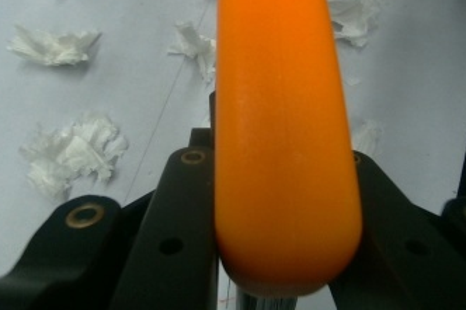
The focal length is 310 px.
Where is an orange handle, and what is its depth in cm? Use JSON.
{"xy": [288, 211], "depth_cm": 6.1}
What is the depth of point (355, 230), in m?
0.06
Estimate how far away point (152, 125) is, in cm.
20.3
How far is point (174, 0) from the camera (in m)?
0.22
